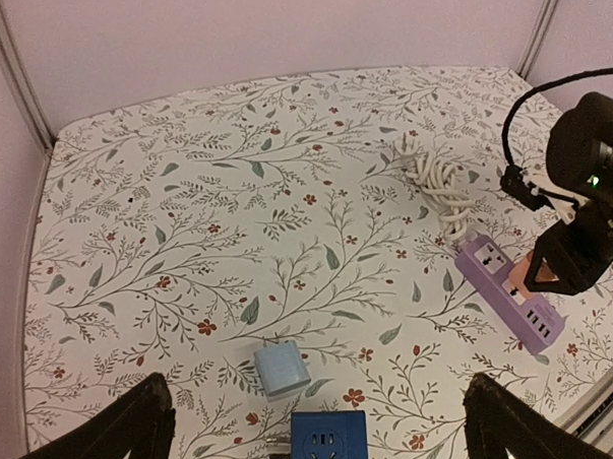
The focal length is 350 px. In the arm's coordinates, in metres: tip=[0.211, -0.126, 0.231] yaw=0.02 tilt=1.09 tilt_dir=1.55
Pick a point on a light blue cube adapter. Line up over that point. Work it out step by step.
Light blue cube adapter: pixel (283, 371)
Spot straight below the gripper: (298, 429)
Gap right in the picture: about -0.014 m
Gap up in the picture: about 0.054 m
Picture right, in the arm's axes = (cos(yaw), sin(yaw)) = (cos(0.02), sin(0.02)) = (1.000, 0.020)
Picture up, in the arm's axes = (-sin(yaw), cos(yaw)) = (-0.020, 1.000)
Move = gap right * picture right + gap up * picture up = -0.014 * (1.000, 0.020) + 0.054 * (-0.020, 1.000) = (-0.015, 0.054) m
Target = tip + move = (0.211, -0.126) + (-0.015, 0.054) = (0.196, -0.072) m
Length of the move = sqrt((-0.015)^2 + 0.054^2) = 0.056 m
Lined up to begin with (within 0.02 m)? 0.056 >= 0.02, so no
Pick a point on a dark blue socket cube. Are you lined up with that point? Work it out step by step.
Dark blue socket cube: pixel (327, 440)
Spot straight below the gripper: (298, 429)
Gap right in the picture: about 0.023 m
Gap up in the picture: about -0.008 m
Picture right, in the arm's axes = (cos(yaw), sin(yaw)) = (cos(0.02), sin(0.02)) = (1.000, 0.020)
Picture up, in the arm's axes = (-sin(yaw), cos(yaw)) = (-0.020, 1.000)
Move = gap right * picture right + gap up * picture up = 0.023 * (1.000, 0.020) + (-0.008) * (-0.020, 1.000) = (0.023, -0.008) m
Target = tip + move = (0.211, -0.126) + (0.023, -0.008) = (0.234, -0.134) m
Length of the move = sqrt(0.023^2 + (-0.008)^2) = 0.024 m
Lined up (within 0.02 m)? 0.024 >= 0.02, so no
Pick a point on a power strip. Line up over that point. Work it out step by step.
Power strip: pixel (534, 320)
Spot straight below the gripper: (298, 429)
Gap right in the picture: about 0.264 m
Gap up in the picture: about 0.098 m
Picture right, in the arm's axes = (cos(yaw), sin(yaw)) = (cos(0.02), sin(0.02)) = (1.000, 0.020)
Picture up, in the arm's axes = (-sin(yaw), cos(yaw)) = (-0.020, 1.000)
Move = gap right * picture right + gap up * picture up = 0.264 * (1.000, 0.020) + 0.098 * (-0.020, 1.000) = (0.262, 0.103) m
Target = tip + move = (0.211, -0.126) + (0.262, 0.103) = (0.473, -0.023) m
Length of the move = sqrt(0.262^2 + 0.103^2) = 0.282 m
Lined up to begin with (within 0.02 m)? 0.282 >= 0.02, so no
